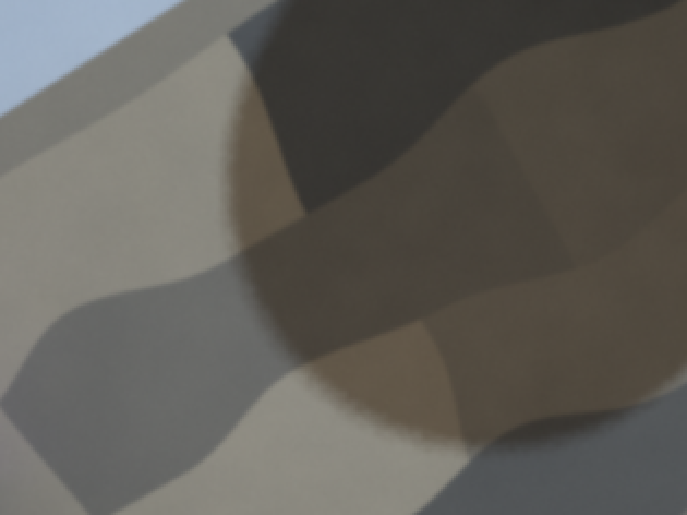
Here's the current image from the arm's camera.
What depth does the camera see the point at (199, 446) at, in inches?
5.6 inches
What depth does the camera see the point at (299, 79) at, in inches?
5.2 inches
What depth does the camera see the point at (142, 328) at, in inches?
5.5 inches
What depth does the camera see the point at (293, 103) at, in inches?
5.2 inches
What depth does the camera see the point at (393, 243) at, in inches?
5.3 inches
What depth does the camera see the point at (31, 297) at, in inches?
5.5 inches
